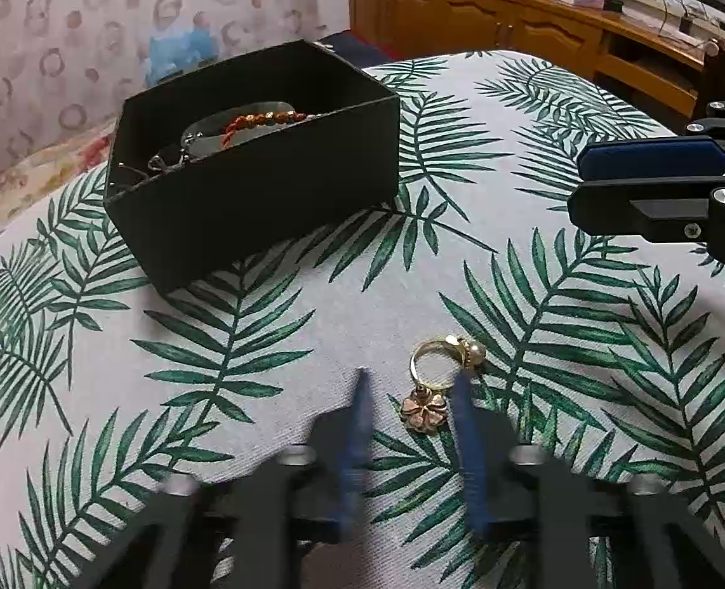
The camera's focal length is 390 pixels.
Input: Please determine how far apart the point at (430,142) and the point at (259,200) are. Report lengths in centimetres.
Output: Roughly 12.2 centimetres in a straight line.
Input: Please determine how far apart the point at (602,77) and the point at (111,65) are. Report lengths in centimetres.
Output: Roughly 209.8 centimetres in a straight line.
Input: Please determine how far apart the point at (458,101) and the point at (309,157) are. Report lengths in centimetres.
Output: Roughly 16.8 centimetres in a straight line.
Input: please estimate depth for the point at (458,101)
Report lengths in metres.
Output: About 0.260 metres.
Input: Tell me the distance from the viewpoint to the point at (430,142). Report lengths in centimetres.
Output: The camera is 22.5 centimetres from the point at (430,142).
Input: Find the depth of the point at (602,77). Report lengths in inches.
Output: The depth is 37.4 inches.
